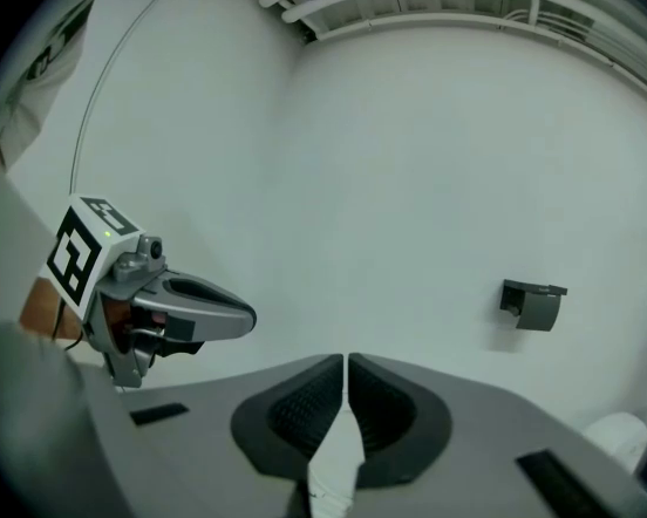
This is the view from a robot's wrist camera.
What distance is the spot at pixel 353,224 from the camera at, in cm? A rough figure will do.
About 64 cm
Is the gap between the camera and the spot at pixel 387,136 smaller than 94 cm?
Yes
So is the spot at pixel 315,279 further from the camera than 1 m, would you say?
No
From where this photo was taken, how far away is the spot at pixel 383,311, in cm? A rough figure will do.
About 57 cm
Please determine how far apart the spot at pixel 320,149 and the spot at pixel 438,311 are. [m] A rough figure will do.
About 0.80 m
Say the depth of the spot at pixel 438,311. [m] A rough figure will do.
About 0.48 m
